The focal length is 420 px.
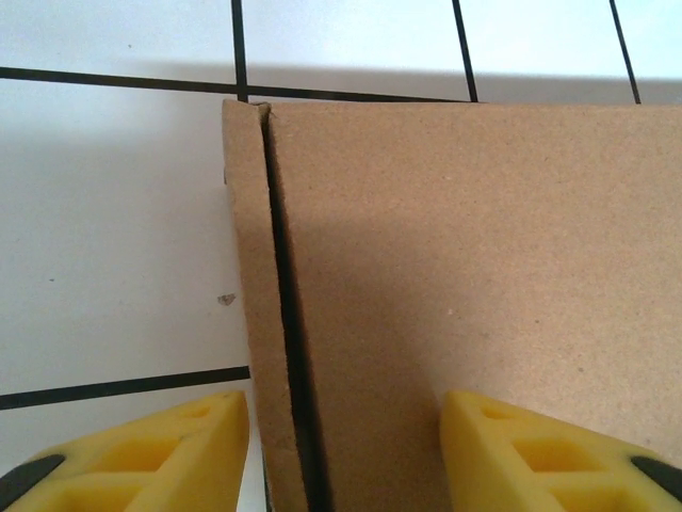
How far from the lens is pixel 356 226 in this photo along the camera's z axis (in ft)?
0.325

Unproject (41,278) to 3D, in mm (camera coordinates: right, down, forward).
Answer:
(-88, 6, 123)

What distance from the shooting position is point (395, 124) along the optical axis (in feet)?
0.354

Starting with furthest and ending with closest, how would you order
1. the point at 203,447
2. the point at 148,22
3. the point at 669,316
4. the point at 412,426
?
the point at 148,22
the point at 669,316
the point at 412,426
the point at 203,447

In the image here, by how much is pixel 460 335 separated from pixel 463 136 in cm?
5.2

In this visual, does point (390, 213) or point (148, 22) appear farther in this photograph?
point (148, 22)

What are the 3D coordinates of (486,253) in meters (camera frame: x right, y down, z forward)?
(0.036, -0.001, 0.103)

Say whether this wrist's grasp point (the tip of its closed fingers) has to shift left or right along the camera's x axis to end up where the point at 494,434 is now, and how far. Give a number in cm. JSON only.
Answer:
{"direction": "right", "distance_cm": 2.5}

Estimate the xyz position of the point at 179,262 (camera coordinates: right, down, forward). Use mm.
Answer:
(-51, 1, 135)

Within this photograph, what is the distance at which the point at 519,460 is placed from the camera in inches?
2.52

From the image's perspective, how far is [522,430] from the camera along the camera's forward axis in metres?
0.073

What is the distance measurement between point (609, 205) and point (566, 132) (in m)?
0.024

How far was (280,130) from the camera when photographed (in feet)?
0.338

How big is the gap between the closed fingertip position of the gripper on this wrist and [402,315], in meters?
0.025

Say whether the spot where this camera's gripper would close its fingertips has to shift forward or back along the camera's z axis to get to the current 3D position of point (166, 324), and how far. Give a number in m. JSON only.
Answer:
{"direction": "forward", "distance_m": 0.037}

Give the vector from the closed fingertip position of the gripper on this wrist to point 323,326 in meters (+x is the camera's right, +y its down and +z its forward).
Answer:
(-0.005, -0.019, -0.002)

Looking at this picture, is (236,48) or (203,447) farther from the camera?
(236,48)

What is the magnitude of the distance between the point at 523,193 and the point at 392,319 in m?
0.050

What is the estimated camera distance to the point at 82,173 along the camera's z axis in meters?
0.133

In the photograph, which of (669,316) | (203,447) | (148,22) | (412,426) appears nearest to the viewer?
(203,447)

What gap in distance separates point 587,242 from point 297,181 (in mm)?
78

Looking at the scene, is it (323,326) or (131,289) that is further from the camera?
(131,289)

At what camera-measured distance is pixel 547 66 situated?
0.661 feet

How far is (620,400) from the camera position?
4.16 inches

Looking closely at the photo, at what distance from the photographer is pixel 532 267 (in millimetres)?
105

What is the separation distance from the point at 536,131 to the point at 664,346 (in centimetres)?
6.7

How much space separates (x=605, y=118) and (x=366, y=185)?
80mm
